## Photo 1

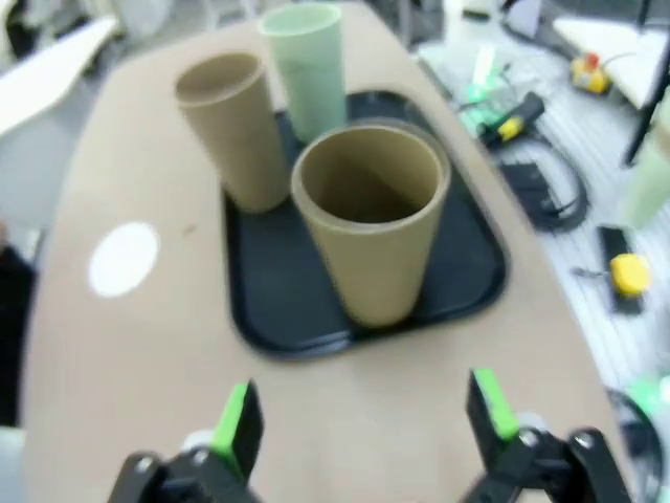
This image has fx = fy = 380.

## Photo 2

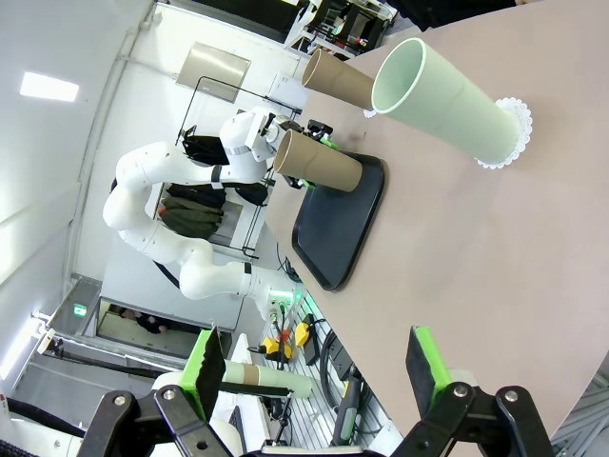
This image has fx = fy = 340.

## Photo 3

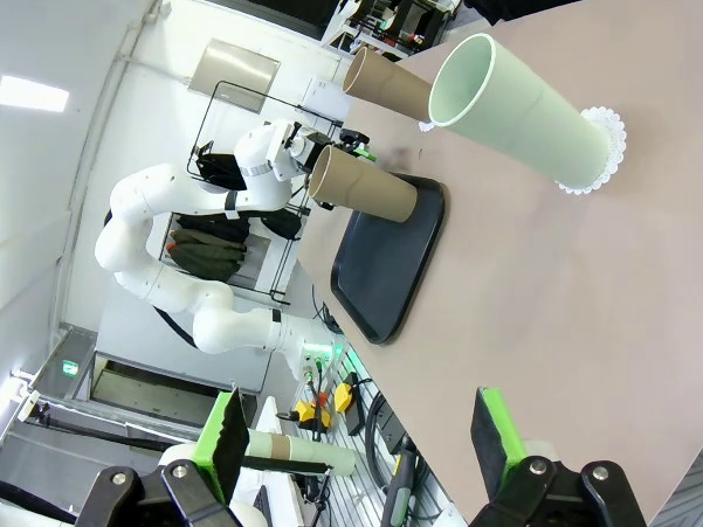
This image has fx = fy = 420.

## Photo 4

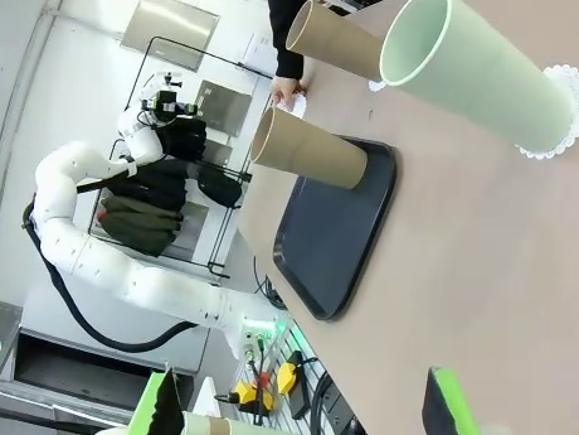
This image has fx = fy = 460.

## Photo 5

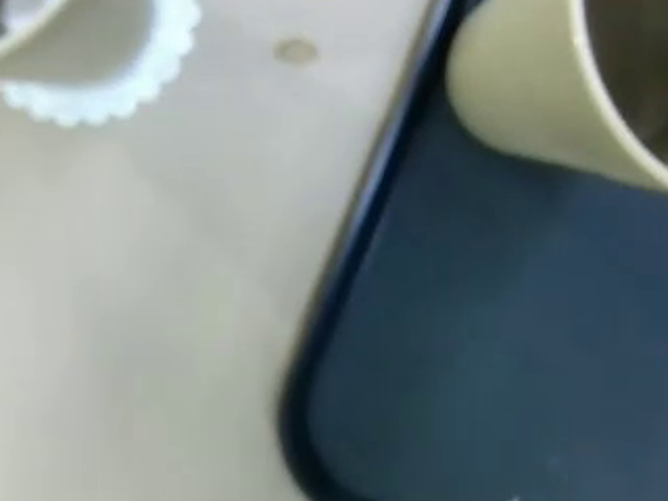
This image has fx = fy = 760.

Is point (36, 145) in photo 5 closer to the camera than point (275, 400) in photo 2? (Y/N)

Y.

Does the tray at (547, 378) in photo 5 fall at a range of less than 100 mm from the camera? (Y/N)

N.

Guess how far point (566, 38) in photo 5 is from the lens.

Around 159 mm.

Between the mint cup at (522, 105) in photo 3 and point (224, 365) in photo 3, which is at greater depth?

Point (224, 365) in photo 3.

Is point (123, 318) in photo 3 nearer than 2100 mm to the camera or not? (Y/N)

N.

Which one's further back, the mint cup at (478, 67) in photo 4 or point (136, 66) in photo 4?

Point (136, 66) in photo 4.

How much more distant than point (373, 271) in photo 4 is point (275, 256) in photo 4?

Around 306 mm.

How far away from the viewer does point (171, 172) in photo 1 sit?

Around 469 mm.

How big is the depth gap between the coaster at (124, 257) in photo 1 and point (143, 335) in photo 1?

Around 54 mm.

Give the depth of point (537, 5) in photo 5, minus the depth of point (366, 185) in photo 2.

-450 mm.

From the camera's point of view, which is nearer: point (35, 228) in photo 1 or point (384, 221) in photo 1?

Point (384, 221) in photo 1.

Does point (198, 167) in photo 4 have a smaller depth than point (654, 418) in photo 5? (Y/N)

N.

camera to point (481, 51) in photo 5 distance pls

Around 245 mm.

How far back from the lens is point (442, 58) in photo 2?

Around 279 mm.

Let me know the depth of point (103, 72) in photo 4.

Around 3958 mm.

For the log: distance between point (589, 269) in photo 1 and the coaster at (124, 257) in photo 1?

Around 626 mm.

